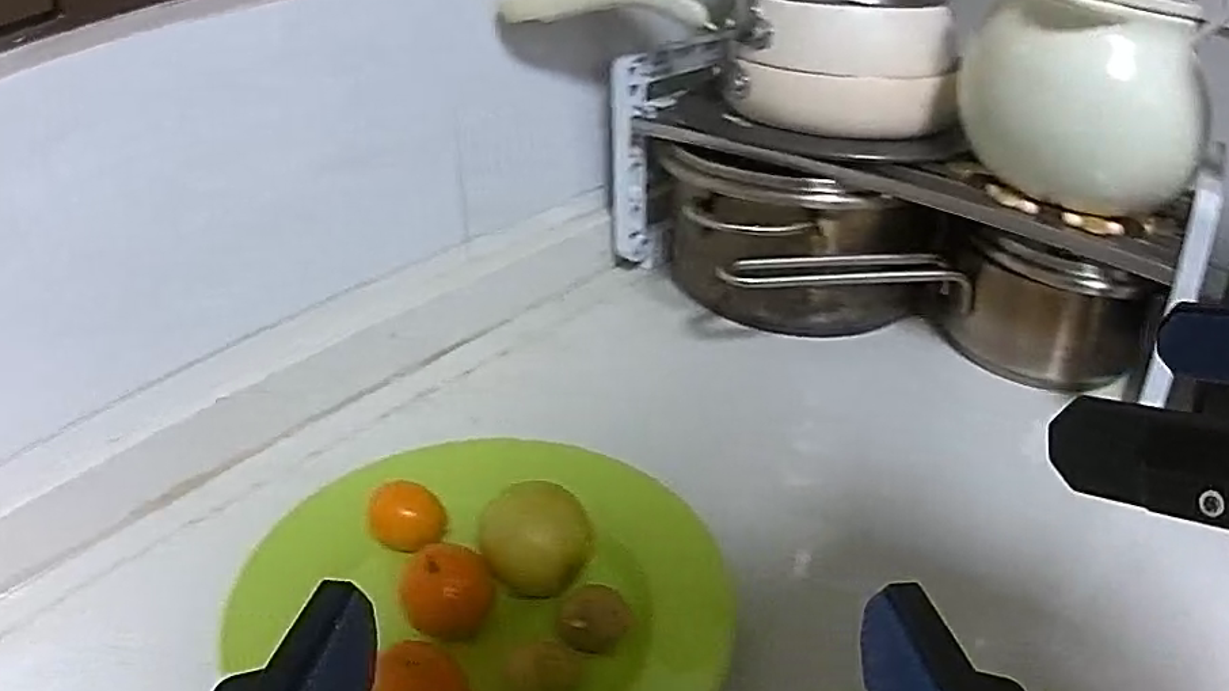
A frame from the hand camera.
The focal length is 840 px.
**Question:** Would moving the gripper rightward in the image take it from the white kettle toward the green apple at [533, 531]?
**Answer:** no

**Question:** Suppose the length of the white kettle minus the length of the green apple came out above zero. Must something have gone wrong?
**Answer:** no

**Question:** After a horizontal flip of the picture, would the white kettle sit further to the right or left than the green apple?
**Answer:** left

**Question:** Reading the image from its top edge downward, does the green apple come after the white kettle?
**Answer:** yes

**Question:** When carrying the white kettle past obstacles, does the arm need less clearance than with the green apple?
**Answer:** no

